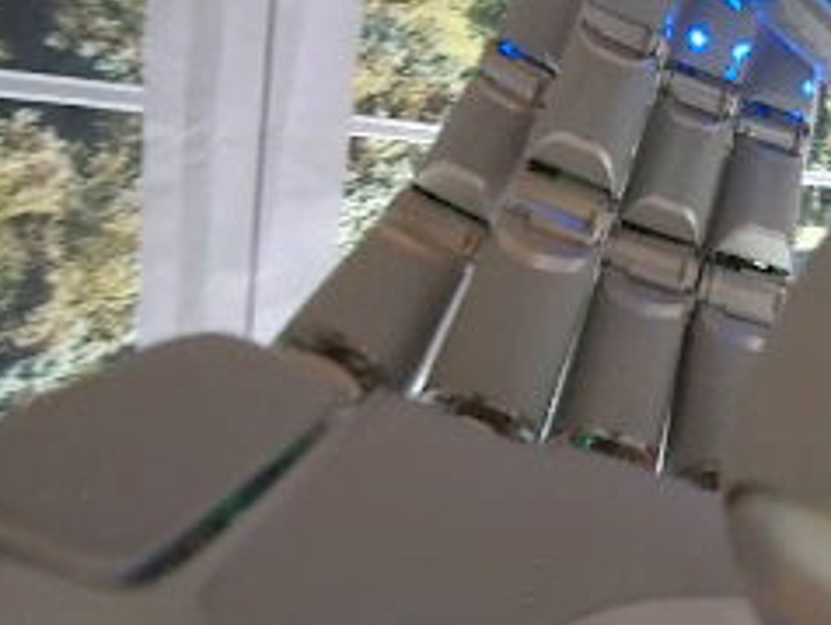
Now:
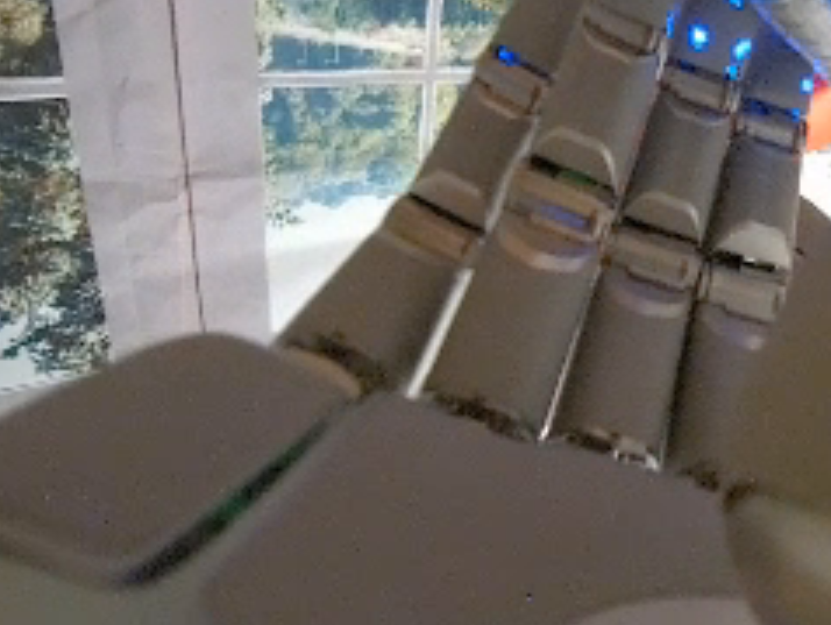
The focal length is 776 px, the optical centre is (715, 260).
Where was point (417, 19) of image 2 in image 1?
hidden
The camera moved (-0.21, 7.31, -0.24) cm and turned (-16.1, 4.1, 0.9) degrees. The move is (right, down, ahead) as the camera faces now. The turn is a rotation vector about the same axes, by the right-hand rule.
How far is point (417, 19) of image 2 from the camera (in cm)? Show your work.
In image 1: hidden, so can't triangulate
Depth ≈ 56.6 cm
